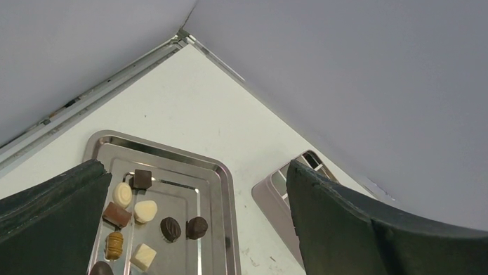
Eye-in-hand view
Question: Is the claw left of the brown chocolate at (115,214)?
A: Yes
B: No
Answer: B

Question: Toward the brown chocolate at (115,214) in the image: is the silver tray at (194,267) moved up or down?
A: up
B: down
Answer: A

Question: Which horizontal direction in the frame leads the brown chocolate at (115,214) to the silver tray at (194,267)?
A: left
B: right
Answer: B

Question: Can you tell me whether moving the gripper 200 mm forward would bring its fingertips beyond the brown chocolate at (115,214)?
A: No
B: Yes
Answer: B

